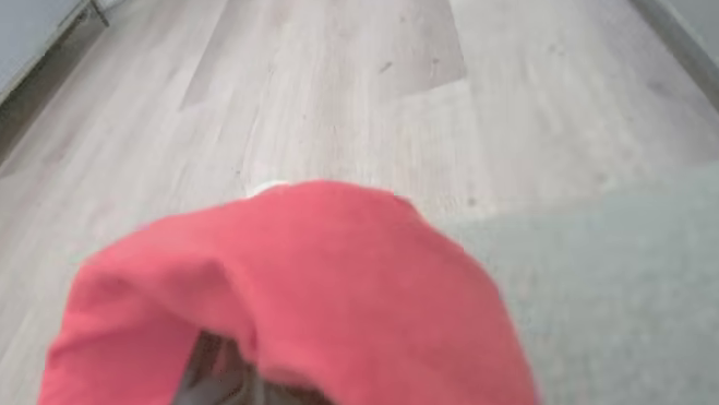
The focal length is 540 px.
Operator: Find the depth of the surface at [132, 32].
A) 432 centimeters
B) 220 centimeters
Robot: B
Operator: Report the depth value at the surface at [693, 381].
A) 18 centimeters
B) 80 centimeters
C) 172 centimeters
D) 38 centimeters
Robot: A
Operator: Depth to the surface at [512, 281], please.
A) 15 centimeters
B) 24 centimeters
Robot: B
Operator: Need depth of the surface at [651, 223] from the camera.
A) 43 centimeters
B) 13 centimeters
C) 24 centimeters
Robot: C
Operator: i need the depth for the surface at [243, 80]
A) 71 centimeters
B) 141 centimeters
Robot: B
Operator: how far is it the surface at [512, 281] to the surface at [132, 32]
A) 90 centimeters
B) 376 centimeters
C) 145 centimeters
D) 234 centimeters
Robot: D
